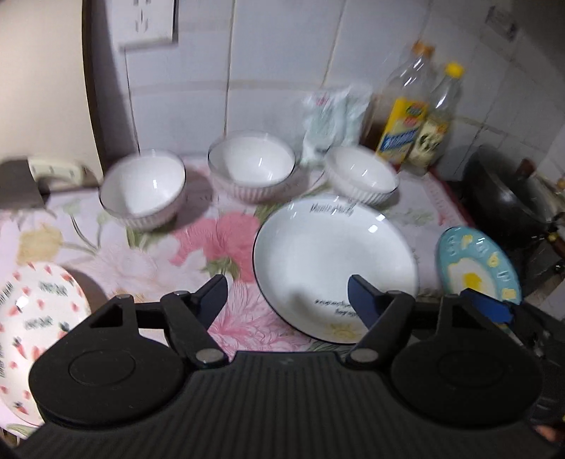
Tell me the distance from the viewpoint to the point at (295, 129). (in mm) Around 433 millimetres.
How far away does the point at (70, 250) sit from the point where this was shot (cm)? Close to 26.7 centimetres.
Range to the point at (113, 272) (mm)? 266 millimetres, roughly.
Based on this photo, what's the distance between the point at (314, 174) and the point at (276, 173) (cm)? I get 8.1 centimetres.
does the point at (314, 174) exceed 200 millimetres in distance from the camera yes
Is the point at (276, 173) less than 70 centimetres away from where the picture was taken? yes
